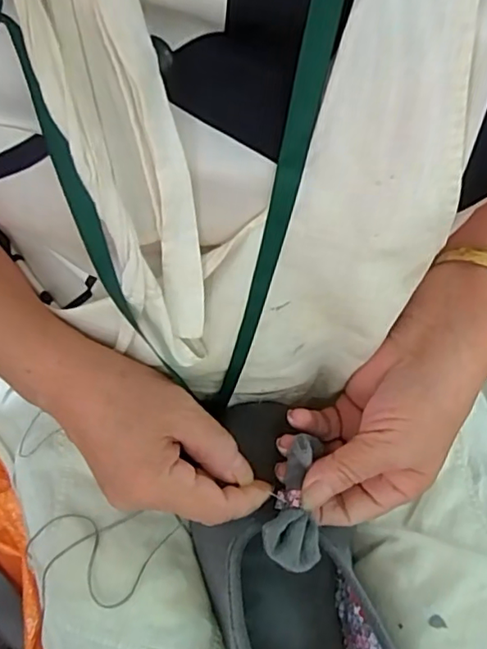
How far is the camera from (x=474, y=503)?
358mm

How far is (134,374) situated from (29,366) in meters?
0.055

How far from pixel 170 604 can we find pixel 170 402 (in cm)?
12.3

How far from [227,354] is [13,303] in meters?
0.117

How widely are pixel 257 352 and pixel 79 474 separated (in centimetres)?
15.3

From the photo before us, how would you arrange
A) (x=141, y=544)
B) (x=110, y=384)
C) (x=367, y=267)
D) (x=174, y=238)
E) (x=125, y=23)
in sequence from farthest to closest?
1. (x=141, y=544)
2. (x=110, y=384)
3. (x=367, y=267)
4. (x=174, y=238)
5. (x=125, y=23)

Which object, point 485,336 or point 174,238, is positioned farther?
point 485,336

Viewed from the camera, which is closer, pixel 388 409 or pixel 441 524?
pixel 388 409

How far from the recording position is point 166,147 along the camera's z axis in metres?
0.199

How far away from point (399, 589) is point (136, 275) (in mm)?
239

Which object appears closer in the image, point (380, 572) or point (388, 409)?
point (388, 409)

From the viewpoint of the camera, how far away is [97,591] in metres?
0.312

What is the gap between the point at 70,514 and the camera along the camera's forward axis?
34.8 cm

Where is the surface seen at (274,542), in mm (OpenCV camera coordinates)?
(17, 117, 293)

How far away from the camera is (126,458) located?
0.907ft

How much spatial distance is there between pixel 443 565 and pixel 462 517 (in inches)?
1.41

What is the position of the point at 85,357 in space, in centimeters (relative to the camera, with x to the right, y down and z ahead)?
(-8.3, 1.8, 29.2)

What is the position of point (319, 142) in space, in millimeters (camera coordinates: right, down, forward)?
(25, -60, 207)

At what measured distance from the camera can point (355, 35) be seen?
0.593 ft

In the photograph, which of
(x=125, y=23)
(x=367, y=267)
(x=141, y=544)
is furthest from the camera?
(x=141, y=544)

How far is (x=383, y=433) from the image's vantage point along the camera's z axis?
294mm

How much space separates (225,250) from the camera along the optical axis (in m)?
0.244

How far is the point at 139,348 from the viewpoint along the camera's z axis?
0.991 ft
